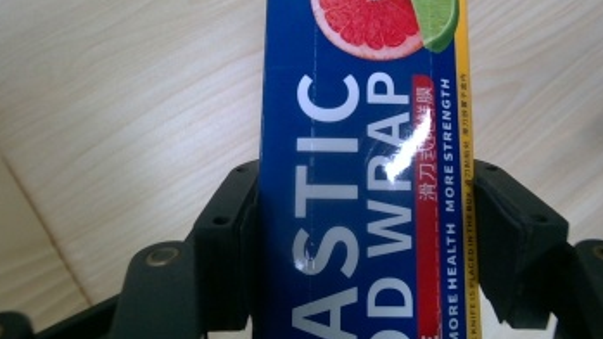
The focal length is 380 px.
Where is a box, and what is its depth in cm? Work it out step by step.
Location: (368, 296)
Endpoints: (261, 162), (472, 162)
Size in the image = 472 - 261 = 211 px
True size ~ 5.0 cm
Depth = focal length * true size / size in the image = 380 * 5.0 / 211 = 9.0 cm
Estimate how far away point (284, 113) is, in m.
0.091
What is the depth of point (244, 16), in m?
0.267
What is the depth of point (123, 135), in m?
0.252
